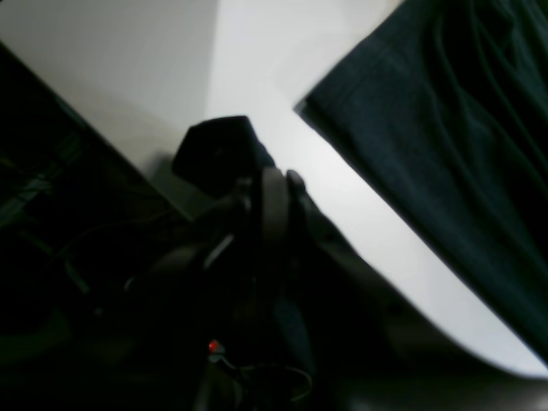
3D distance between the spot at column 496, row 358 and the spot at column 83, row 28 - 363 mm.
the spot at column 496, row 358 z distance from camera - 230 mm.
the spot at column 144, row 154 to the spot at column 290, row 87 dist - 111 mm.
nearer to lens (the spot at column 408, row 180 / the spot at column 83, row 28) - The spot at column 83, row 28.
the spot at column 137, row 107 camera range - 192 mm.
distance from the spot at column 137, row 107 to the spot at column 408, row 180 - 193 mm.
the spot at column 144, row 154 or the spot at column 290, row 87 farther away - The spot at column 290, row 87.
